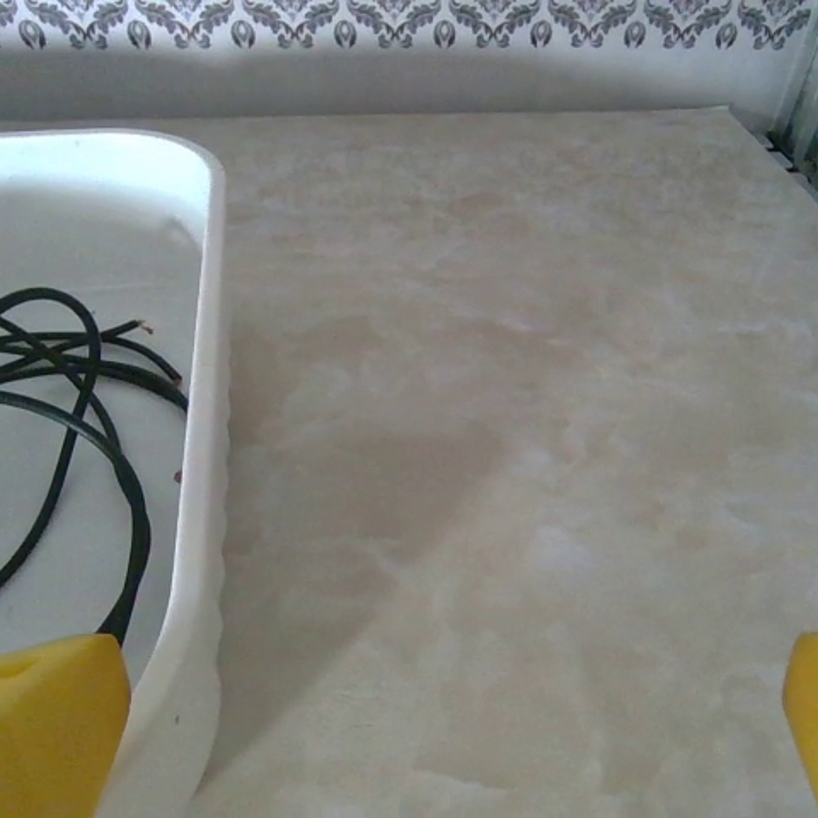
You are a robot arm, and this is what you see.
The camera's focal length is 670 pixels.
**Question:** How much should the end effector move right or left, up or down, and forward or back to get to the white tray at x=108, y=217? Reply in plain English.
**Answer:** For the jaws to reach the white tray, they need to travel 5.2 in left, 1.2 in up and 7.7 in forward.

